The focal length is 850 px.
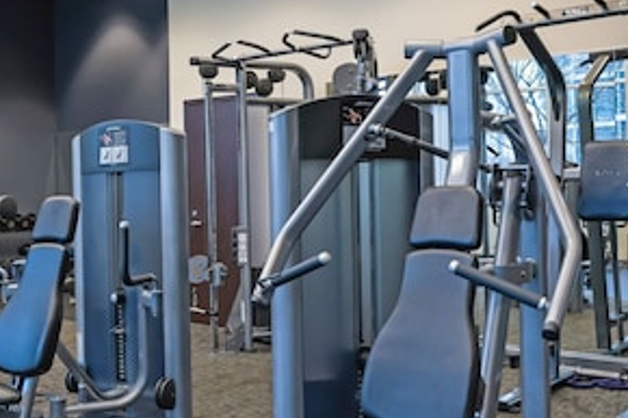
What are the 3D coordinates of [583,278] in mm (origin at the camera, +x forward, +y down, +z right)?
(6950, 542, 2058)

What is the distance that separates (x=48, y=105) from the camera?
11707 mm

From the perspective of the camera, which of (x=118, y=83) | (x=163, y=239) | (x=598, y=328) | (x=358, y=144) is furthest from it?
(x=118, y=83)

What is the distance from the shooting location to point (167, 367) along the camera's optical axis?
12.2 feet

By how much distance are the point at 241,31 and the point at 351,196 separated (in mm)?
4745

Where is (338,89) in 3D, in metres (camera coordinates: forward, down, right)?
(6.38, -0.88, 0.17)

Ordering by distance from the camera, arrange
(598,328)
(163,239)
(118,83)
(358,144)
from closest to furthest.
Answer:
1. (358,144)
2. (163,239)
3. (598,328)
4. (118,83)

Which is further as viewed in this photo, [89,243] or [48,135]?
[48,135]

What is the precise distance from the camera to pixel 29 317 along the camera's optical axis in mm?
3321

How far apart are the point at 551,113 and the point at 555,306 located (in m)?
3.17

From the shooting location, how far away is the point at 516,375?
5363 millimetres

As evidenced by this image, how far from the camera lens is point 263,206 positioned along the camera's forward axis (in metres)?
6.69

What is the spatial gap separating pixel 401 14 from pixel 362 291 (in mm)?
3982

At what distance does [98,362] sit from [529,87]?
13.0 ft

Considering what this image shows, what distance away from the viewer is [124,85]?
10836mm

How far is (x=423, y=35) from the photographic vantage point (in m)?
6.74

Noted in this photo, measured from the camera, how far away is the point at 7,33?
1122cm

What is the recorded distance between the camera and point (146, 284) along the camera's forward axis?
3.78 m

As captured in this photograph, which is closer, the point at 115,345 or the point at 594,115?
the point at 115,345

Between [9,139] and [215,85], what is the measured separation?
6.19 m

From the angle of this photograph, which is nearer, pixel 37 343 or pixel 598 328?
pixel 37 343

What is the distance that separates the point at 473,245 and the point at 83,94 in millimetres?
9652

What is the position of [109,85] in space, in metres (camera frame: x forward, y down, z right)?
(11.04, -1.65, -2.72)
